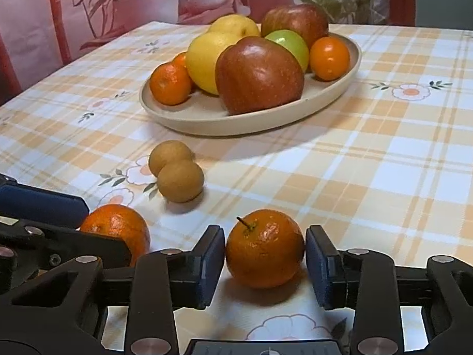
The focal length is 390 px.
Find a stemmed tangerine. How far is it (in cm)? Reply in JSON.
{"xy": [264, 254], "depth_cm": 13.7}
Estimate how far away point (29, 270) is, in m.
0.116
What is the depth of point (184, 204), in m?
0.232
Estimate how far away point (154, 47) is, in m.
0.554
